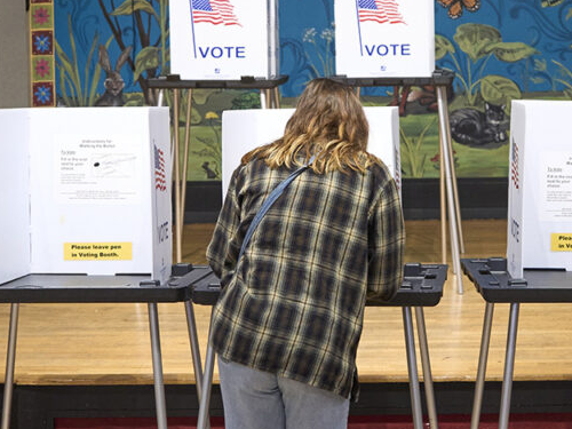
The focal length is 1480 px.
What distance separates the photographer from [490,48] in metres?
8.11

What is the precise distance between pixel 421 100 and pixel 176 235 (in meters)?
2.45

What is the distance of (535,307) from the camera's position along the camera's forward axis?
5330 mm

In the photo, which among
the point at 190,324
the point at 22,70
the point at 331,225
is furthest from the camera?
the point at 22,70

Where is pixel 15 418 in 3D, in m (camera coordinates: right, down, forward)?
(-0.72, 0.55, 4.01)

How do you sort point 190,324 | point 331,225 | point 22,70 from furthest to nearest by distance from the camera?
1. point 22,70
2. point 190,324
3. point 331,225

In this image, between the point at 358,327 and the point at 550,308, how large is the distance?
2594mm

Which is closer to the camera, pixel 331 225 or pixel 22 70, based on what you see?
pixel 331 225

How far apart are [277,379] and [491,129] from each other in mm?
5529

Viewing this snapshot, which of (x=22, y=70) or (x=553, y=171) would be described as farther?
(x=22, y=70)

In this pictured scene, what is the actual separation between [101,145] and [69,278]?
30 cm

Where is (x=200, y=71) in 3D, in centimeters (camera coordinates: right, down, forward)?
(-33, -55, 585)

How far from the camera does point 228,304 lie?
2898 millimetres

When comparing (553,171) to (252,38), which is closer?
(553,171)

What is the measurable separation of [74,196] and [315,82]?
66 centimetres

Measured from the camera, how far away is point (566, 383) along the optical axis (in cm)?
394

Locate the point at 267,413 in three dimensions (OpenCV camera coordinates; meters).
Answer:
(-0.04, 0.39, 2.90)

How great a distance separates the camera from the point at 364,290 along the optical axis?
2.93 metres

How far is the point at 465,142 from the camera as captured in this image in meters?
8.23

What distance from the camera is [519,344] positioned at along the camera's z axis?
4.41 metres

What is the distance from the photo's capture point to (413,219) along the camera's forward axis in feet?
27.0

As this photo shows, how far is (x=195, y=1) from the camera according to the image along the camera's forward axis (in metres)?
5.81

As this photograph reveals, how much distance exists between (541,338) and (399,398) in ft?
2.59
